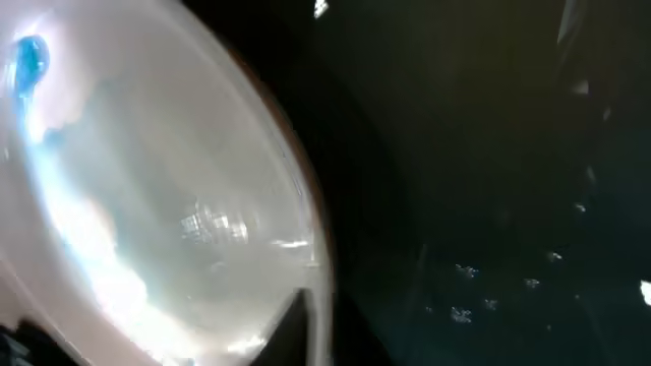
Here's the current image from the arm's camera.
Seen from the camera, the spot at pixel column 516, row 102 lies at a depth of 0.074 m.
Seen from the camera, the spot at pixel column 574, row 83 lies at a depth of 0.069 m.
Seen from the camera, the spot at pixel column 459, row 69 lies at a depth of 0.076 m.
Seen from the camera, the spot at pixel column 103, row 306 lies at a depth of 0.165 m.
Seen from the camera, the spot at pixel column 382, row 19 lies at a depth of 0.078 m.
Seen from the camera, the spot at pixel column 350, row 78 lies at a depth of 0.087 m.
